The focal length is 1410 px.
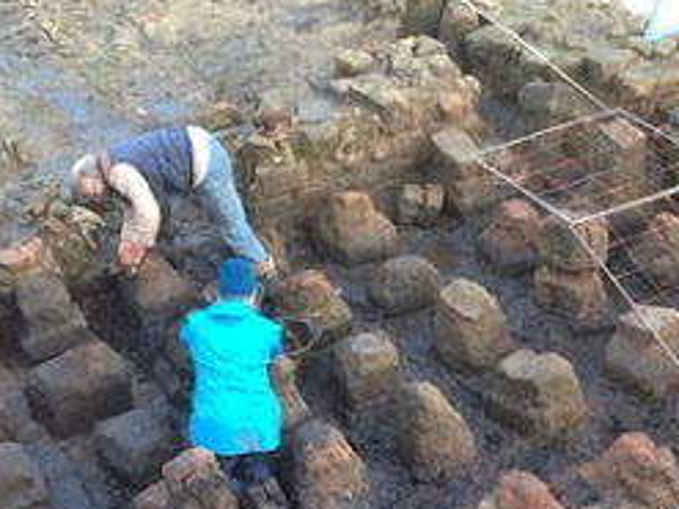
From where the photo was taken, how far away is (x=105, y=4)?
32.2ft

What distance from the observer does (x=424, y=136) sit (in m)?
7.89

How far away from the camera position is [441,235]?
7.70m

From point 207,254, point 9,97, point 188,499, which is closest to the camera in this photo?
point 188,499

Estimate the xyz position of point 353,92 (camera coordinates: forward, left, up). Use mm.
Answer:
(7818, -77, 889)

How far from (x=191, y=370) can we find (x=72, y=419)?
1.99ft

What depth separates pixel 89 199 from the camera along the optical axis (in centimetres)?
692

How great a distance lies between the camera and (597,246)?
6.95m

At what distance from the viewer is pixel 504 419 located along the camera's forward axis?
20.7 ft

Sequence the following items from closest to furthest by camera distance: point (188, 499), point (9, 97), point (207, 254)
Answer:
point (188, 499) → point (207, 254) → point (9, 97)

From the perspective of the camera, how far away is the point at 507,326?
22.5 feet

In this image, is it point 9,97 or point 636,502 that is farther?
point 9,97

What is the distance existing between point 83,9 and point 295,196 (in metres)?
2.89

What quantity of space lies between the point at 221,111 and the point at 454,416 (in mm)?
2742

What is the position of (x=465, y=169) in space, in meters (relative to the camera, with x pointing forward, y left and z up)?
(7.61, -0.68, 0.46)

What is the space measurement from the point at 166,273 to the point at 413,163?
1.70m

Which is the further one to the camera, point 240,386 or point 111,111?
point 111,111

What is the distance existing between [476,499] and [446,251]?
1.94 m

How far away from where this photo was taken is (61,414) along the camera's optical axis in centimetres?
630

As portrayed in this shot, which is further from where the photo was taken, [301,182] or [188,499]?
[301,182]

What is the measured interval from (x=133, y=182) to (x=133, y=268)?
0.46 m

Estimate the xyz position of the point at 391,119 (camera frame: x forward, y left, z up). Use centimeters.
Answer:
(775, -29, 73)

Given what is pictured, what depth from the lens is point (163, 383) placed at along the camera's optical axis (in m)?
6.62
